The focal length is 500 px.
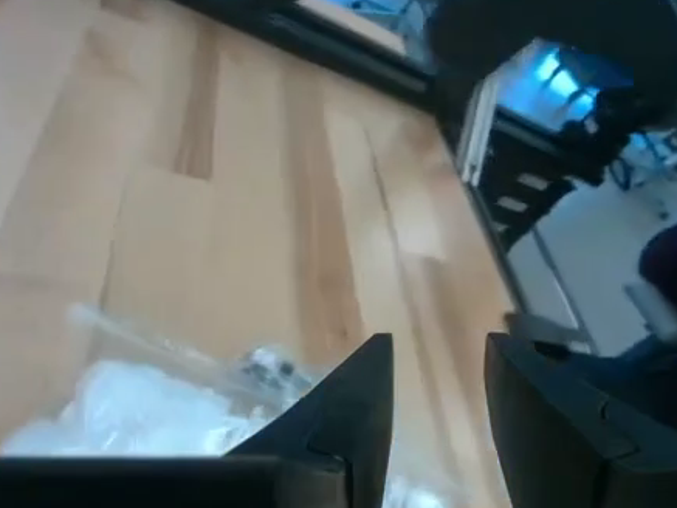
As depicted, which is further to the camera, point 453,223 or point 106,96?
point 453,223

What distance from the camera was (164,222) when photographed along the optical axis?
27.9 cm

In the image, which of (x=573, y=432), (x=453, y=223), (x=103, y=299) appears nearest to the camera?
(x=573, y=432)

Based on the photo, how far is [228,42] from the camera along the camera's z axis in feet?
1.447

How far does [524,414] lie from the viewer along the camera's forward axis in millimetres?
77

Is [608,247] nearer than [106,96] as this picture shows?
No

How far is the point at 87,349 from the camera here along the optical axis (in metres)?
0.216

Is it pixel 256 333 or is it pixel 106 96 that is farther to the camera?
pixel 106 96

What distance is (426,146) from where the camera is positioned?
1.629ft

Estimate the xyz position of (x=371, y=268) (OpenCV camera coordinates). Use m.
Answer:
(0.022, 0.010, 0.331)

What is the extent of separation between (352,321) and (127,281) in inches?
4.65

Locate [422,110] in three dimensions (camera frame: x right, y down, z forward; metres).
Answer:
(0.093, -0.157, 0.548)

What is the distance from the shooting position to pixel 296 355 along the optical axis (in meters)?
0.259

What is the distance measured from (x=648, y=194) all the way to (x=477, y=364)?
4204 millimetres

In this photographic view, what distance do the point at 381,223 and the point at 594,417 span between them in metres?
0.311

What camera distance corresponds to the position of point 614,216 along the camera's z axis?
3237mm

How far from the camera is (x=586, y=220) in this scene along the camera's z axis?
294.2 cm

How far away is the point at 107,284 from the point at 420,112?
1.306ft

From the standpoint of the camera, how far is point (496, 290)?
38.3cm

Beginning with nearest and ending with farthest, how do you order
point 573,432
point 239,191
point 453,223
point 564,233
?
point 573,432, point 239,191, point 453,223, point 564,233

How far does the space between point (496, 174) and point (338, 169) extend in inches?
11.64

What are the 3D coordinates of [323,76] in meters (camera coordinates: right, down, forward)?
(-0.013, -0.169, 0.486)

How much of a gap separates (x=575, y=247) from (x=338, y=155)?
255.5cm
